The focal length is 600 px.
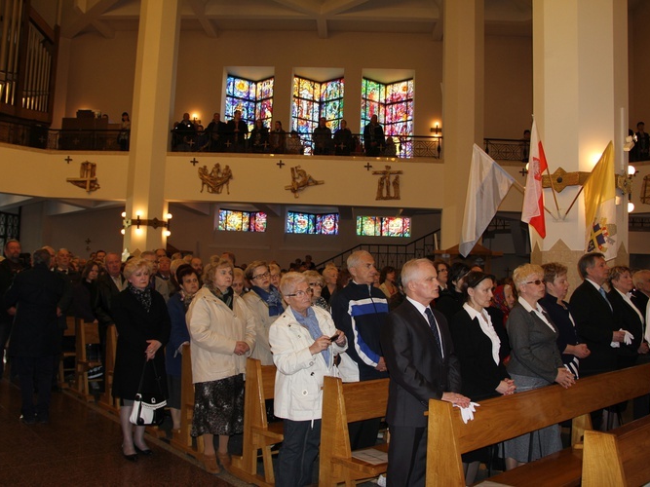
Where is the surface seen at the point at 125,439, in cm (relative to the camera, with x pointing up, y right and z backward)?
(-152, -155, -466)

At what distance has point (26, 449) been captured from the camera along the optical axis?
4.78 meters

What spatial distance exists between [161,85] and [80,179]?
295 centimetres

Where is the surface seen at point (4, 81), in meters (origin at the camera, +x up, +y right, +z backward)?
(3.79, -7.49, -14.02)

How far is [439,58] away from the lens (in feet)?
59.2

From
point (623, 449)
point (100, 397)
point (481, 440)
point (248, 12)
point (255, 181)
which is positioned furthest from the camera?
point (248, 12)

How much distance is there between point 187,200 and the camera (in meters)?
13.6

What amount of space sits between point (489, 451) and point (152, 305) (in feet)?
8.90

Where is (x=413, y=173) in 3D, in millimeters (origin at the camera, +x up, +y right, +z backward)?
(1557, 1982, -13423)

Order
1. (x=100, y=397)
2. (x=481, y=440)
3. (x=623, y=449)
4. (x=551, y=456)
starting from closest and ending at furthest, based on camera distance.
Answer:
(x=623, y=449) < (x=481, y=440) < (x=551, y=456) < (x=100, y=397)

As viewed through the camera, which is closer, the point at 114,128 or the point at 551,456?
the point at 551,456

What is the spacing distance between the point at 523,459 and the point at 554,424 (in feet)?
1.29

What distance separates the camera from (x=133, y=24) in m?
18.0

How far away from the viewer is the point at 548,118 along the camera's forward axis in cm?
745

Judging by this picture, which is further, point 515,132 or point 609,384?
point 515,132

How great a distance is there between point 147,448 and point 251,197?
30.4 feet

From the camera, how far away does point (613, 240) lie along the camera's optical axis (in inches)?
272

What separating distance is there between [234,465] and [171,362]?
1.35 metres

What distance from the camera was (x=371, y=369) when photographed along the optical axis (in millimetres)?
4344

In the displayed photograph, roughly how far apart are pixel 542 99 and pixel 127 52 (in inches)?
565

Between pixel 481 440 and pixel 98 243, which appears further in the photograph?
pixel 98 243

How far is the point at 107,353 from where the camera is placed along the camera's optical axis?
6.17 meters

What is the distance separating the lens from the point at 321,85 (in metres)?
19.3
